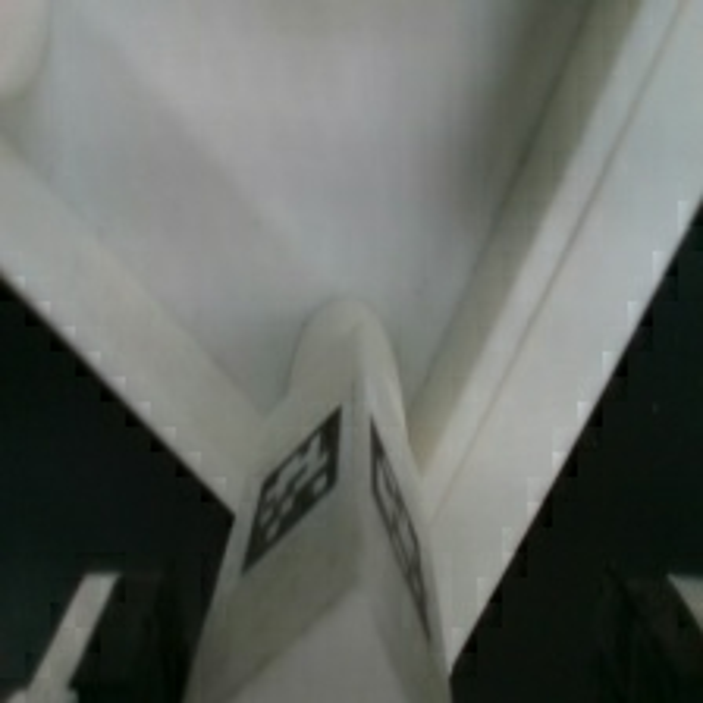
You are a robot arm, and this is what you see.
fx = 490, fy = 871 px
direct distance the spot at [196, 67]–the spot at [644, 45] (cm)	12
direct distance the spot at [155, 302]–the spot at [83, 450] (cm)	4
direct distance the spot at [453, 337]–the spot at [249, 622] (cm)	9
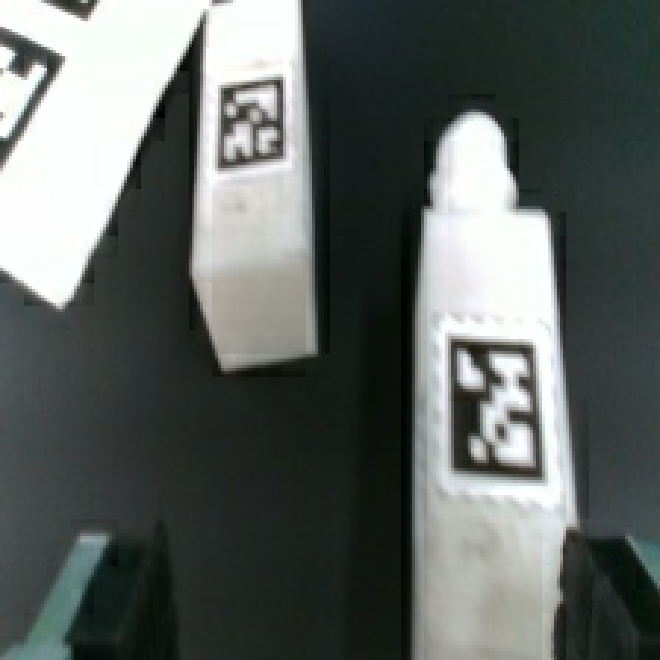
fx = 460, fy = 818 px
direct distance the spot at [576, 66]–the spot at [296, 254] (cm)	12
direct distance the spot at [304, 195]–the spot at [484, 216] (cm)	5
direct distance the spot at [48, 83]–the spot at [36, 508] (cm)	11
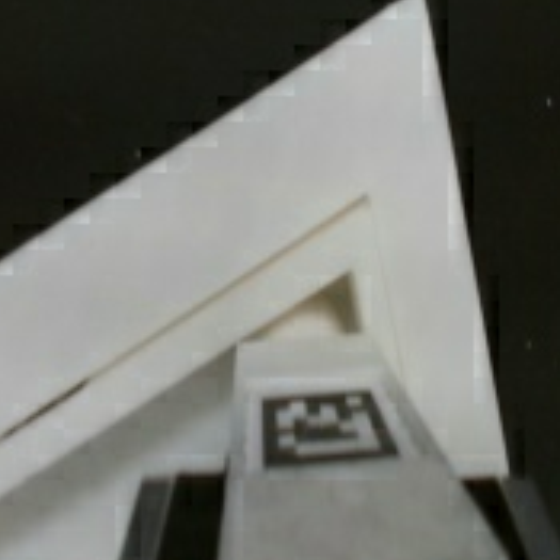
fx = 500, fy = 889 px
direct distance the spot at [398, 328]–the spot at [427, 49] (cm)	4
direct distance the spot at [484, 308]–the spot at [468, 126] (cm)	3
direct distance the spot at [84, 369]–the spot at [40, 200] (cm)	4
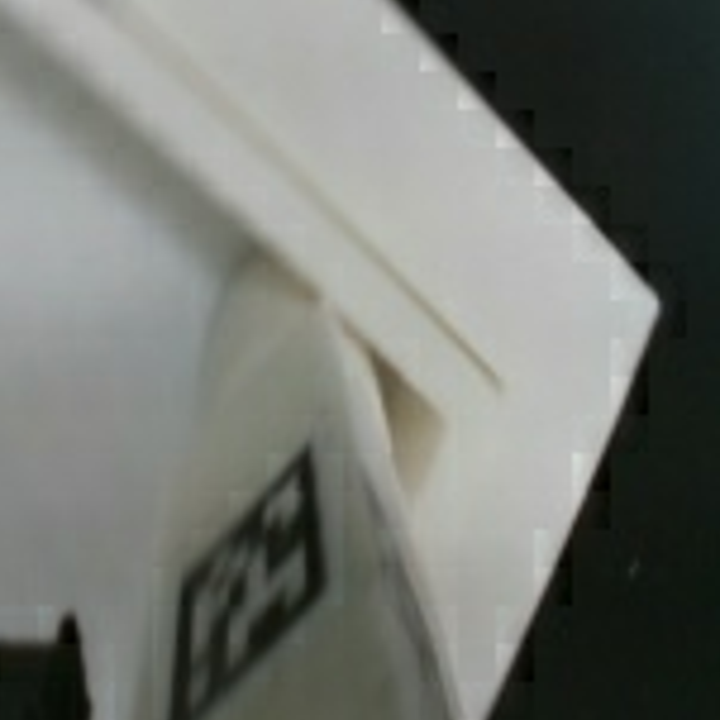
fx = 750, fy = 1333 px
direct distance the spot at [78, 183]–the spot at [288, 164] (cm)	5
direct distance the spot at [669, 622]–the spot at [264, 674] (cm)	13
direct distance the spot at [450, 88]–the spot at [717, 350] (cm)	9
